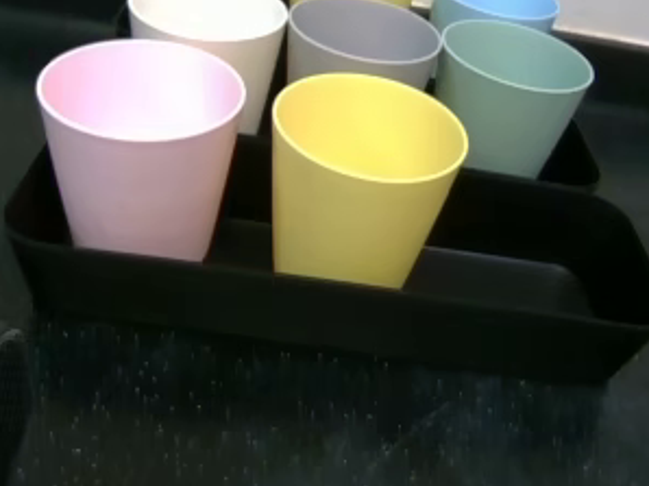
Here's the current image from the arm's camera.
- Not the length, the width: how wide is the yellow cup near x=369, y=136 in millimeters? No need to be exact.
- roughly 67 millimetres
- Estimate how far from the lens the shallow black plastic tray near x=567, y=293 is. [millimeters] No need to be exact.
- roughly 348 millimetres
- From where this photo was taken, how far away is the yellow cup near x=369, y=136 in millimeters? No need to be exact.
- roughly 319 millimetres
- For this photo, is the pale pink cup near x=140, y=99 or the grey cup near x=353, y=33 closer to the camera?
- the pale pink cup
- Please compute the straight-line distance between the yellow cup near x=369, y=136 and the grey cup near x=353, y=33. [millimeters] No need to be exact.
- roughly 95 millimetres
